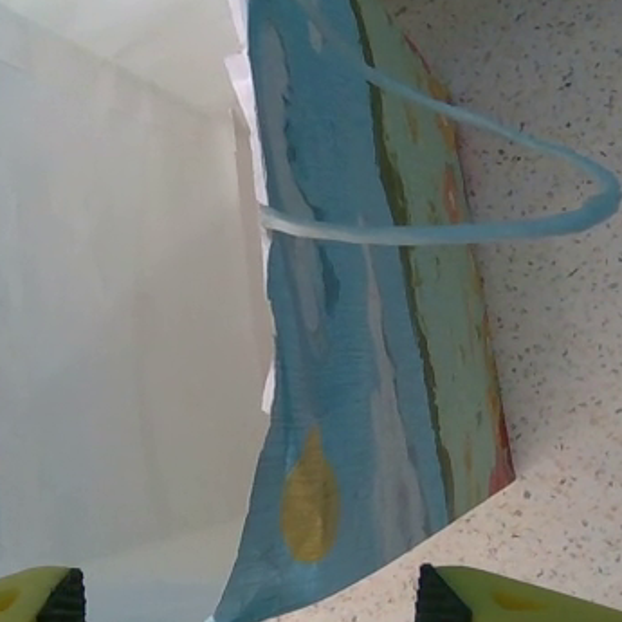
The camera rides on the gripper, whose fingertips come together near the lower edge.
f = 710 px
the bag at [141, 352] forward separation from the fingertips along the gripper's axis = 206 mm
the bag at [141, 352] side relative to gripper (left/right) = left
